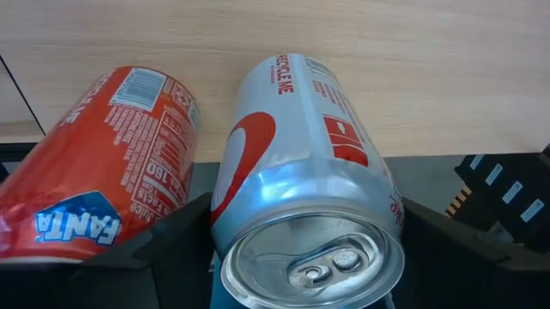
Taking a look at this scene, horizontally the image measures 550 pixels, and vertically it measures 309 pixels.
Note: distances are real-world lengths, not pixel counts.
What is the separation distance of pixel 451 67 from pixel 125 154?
0.666ft

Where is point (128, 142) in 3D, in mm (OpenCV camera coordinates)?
(-58, -6, 109)

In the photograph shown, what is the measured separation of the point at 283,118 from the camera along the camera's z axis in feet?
0.324

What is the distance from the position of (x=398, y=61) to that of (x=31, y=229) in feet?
0.648

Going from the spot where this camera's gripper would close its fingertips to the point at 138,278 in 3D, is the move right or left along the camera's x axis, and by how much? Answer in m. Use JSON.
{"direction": "left", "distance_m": 0.037}

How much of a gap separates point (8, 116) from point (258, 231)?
0.257 metres

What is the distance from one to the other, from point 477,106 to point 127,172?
9.42 inches

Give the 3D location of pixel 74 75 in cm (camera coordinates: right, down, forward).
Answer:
(-11.9, -4.8, 16.1)

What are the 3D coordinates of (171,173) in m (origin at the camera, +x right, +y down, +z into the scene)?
(-0.044, 0.007, 0.115)

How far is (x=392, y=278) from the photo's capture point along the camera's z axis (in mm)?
92

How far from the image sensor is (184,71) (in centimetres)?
16.8

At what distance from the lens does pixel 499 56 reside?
186 millimetres

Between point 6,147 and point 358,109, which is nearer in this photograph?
point 358,109

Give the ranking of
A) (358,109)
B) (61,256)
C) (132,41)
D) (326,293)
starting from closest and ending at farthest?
(61,256)
(326,293)
(132,41)
(358,109)

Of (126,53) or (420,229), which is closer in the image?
(420,229)

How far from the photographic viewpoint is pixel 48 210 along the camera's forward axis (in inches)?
3.12

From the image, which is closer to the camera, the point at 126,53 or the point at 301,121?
the point at 301,121

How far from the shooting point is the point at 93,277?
0.135 ft

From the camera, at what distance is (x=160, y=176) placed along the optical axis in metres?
0.109

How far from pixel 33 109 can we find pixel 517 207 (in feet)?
2.063

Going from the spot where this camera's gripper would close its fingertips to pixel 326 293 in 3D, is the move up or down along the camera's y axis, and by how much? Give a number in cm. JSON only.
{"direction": "down", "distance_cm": 3.0}

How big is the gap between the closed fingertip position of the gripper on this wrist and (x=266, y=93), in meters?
0.049

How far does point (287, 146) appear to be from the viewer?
0.086m

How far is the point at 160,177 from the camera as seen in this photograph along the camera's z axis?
0.355ft

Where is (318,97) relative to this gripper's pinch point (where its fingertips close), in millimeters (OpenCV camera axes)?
(6, -43, 2)

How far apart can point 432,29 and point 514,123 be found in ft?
0.413

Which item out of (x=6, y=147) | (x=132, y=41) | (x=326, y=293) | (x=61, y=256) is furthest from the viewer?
(x=6, y=147)
